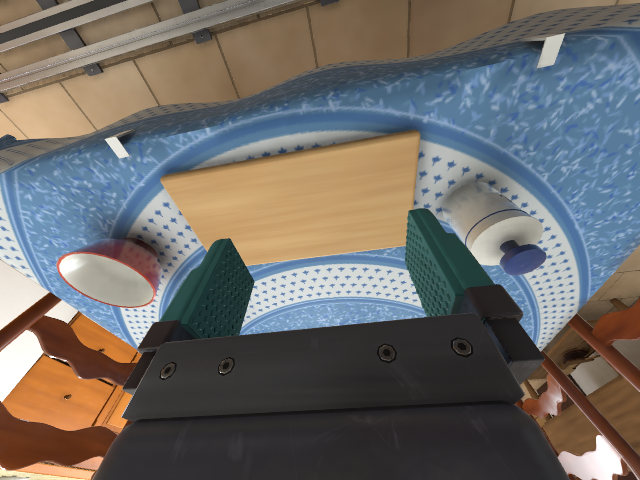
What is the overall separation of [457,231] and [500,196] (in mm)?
63

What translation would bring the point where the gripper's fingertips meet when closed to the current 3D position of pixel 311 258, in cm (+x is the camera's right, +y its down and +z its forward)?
(-1.6, 2.8, 28.5)

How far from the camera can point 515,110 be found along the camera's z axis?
0.26 metres

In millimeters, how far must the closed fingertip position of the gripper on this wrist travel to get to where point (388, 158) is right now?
203

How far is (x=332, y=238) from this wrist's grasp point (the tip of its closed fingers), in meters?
0.23

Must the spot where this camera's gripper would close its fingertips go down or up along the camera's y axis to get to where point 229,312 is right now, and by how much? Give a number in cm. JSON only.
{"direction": "down", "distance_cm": 3.0}

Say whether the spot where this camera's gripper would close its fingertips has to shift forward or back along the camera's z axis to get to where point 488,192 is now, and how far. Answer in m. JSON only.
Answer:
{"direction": "forward", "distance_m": 0.160}

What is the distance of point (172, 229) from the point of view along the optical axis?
1.230 feet

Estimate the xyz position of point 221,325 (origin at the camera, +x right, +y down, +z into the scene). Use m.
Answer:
(-0.046, 0.040, 0.105)

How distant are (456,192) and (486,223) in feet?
0.25

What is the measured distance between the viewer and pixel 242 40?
79.7 centimetres

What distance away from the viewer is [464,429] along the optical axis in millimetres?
43

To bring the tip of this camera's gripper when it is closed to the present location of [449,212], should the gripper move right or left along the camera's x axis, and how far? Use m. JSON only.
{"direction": "right", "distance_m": 0.183}

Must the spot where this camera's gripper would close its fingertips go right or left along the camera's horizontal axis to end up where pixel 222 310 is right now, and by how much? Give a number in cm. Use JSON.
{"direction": "left", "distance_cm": 4.7}

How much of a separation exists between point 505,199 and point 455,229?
0.210 feet

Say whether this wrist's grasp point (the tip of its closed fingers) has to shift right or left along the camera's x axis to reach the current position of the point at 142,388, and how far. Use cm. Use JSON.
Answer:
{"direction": "left", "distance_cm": 4.9}

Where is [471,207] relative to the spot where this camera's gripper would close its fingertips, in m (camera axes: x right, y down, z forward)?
(0.191, -0.047, 0.157)

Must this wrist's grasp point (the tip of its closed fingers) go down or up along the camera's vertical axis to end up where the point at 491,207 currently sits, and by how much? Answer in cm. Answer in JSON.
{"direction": "up", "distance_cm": 4.5}

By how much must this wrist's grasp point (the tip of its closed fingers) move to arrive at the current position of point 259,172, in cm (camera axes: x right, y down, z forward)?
(-7.9, -9.3, 16.3)

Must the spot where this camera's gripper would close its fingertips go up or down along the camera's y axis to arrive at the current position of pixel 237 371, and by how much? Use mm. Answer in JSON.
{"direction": "down", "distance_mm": 29}
